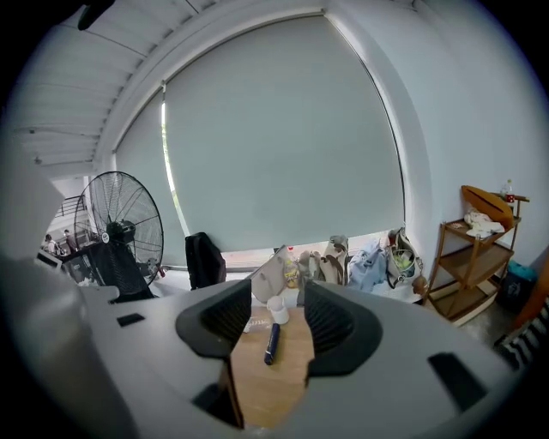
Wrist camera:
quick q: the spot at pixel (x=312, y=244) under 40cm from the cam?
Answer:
No.
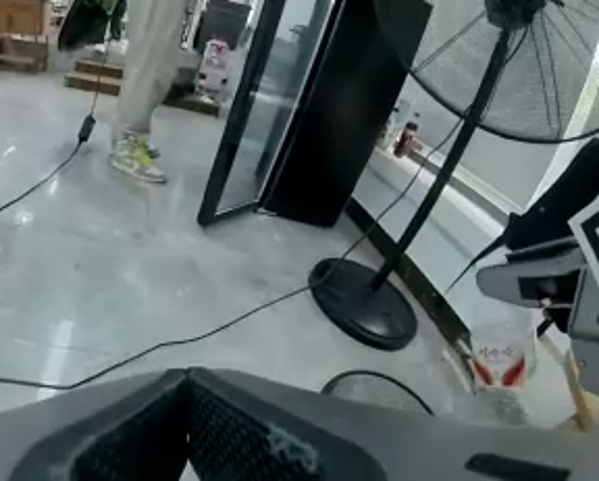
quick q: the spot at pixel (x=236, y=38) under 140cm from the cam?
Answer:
No.
